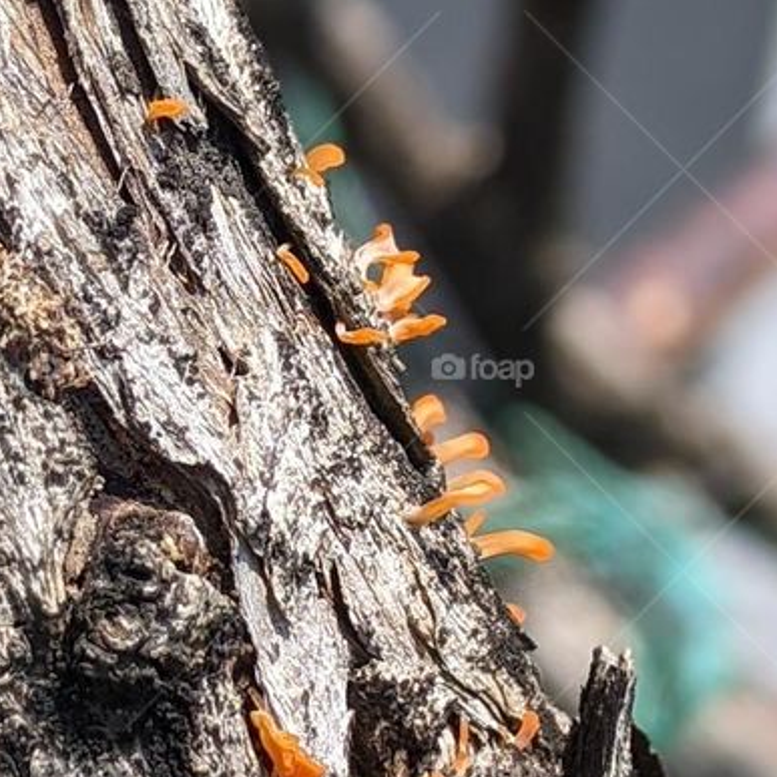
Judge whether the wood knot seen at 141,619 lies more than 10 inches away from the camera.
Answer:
No
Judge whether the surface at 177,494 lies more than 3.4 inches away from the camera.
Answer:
Yes
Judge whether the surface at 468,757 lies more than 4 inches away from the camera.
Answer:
Yes
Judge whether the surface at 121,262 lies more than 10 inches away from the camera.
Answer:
No
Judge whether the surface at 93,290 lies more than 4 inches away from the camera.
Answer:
Yes
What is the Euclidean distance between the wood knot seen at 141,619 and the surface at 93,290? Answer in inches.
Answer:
0.7
